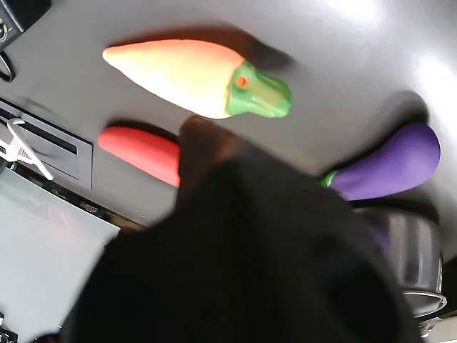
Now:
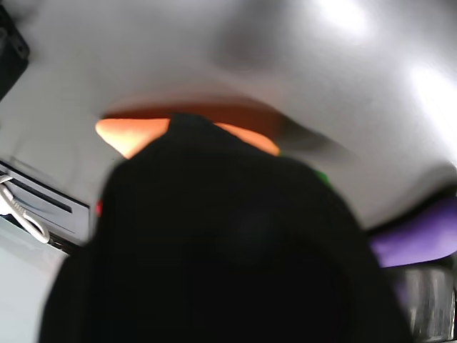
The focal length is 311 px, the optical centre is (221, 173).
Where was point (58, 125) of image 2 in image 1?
[71, 59]
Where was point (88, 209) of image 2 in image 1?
[92, 146]
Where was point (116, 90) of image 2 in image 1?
[121, 22]
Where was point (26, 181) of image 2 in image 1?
[38, 122]
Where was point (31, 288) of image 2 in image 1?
[32, 237]
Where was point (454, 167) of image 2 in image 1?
[415, 91]
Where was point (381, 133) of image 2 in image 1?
[336, 51]
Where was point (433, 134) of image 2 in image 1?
[385, 54]
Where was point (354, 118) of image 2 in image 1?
[309, 37]
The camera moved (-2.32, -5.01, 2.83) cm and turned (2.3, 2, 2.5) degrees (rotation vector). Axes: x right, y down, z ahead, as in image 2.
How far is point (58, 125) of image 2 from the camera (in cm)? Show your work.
Same point in image 1: (71, 59)
Lens distortion: too large to triangulate
Depth ≈ 20.1 cm
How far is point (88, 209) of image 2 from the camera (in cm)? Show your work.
Same point in image 1: (92, 146)
Lens distortion: too large to triangulate
Depth ≈ 31.2 cm
